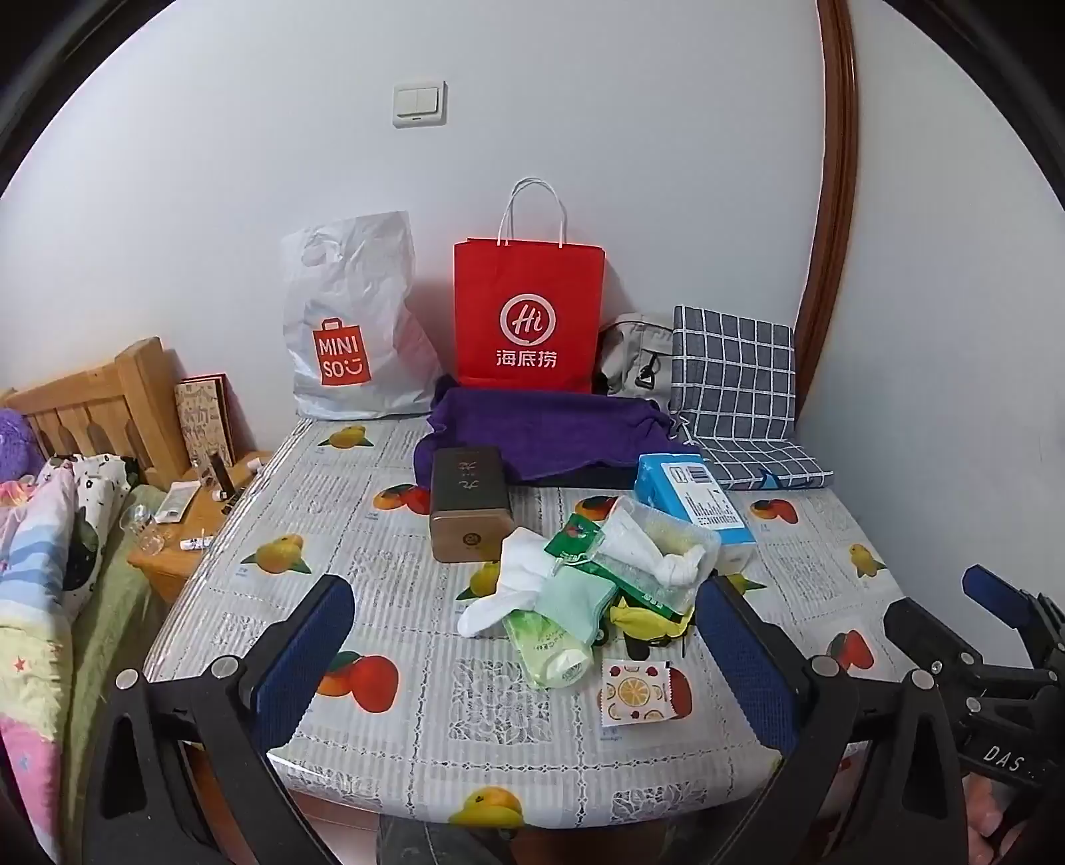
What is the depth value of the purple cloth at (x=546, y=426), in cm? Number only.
63.5

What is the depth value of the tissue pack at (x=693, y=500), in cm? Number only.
42.1

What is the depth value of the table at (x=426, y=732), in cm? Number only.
25.7

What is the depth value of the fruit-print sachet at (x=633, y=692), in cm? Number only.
29.0

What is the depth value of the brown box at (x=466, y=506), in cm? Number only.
38.8

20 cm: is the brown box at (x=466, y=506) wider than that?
No

